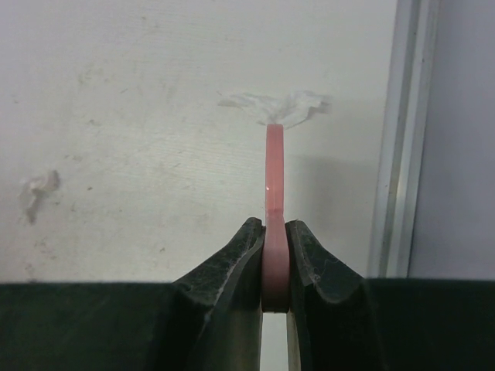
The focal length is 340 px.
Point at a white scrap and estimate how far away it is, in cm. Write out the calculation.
Position in the image: (41, 185)
Opposite edges: (23, 210), (51, 170)
Size in the image = sqrt((51 - 23)**2 + (210 - 170)**2) = 49 px
Actual size ~ 5.5 cm
Distance = focal length * actual size / size in the image = 340 * 5.5 / 49 = 38.2 cm
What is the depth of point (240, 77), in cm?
36.4
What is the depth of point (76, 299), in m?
0.03
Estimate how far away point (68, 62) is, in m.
0.37
